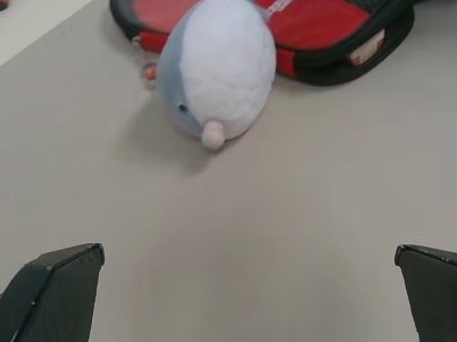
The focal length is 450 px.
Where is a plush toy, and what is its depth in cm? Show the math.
Location: (217, 66)
Endpoints: (179, 21), (266, 100)
Apparent span = √((266 - 179)² + (100 - 21)²) = 118 px
Actual span ≈ 6.7 cm
Distance = focal length × actual span / apparent span = 450 × 6.7 / 118 = 25.6 cm
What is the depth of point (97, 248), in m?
0.103
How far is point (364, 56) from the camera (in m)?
0.279
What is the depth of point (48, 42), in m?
0.414
